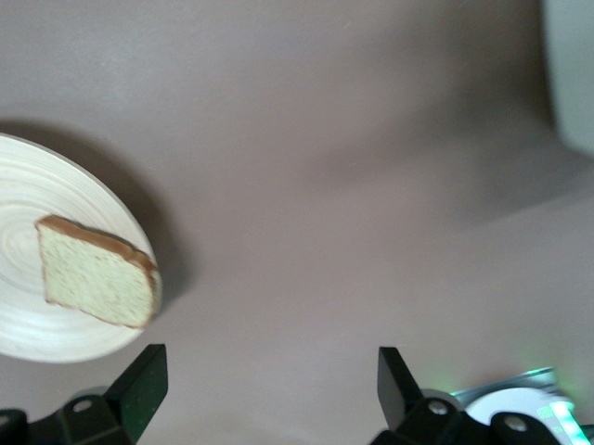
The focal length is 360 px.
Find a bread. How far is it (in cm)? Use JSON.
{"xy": [96, 273], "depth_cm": 40.3}
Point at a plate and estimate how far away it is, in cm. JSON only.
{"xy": [42, 184], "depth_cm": 36.5}
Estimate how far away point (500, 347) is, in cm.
52.0
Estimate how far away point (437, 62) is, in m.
0.342
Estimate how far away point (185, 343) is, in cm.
50.8
